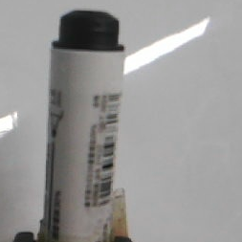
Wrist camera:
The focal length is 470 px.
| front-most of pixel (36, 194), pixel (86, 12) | pixel (86, 12) |
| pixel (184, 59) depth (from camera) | 20 centimeters |
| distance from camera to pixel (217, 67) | 21 centimeters |
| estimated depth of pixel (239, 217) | 23 centimeters |
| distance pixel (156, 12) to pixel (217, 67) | 4 centimeters |
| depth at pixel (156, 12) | 19 centimeters |
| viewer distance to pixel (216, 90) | 21 centimeters |
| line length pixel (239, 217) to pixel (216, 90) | 6 centimeters |
